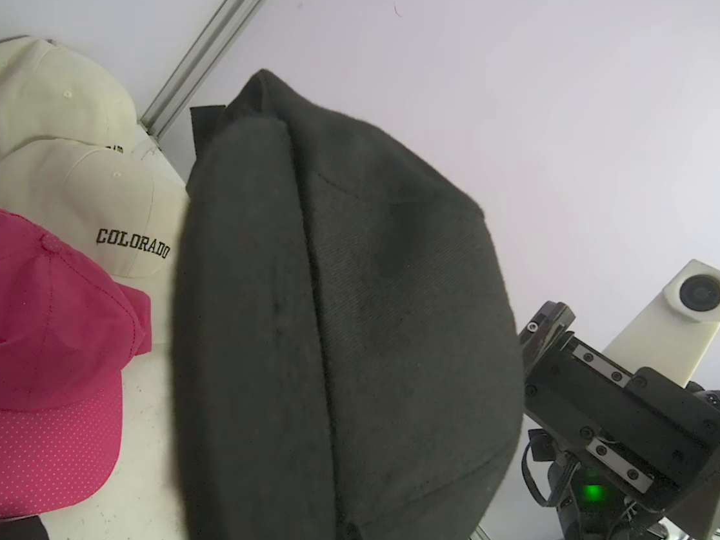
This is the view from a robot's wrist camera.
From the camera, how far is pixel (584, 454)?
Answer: 27.3 cm
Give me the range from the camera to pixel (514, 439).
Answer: 11.4 cm
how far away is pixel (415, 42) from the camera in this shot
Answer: 62.9 cm
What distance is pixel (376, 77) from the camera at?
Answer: 65.2 cm
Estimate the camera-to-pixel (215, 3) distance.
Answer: 62.6 cm
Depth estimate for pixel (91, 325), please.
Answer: 34.9 cm
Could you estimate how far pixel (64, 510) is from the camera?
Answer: 31.1 cm
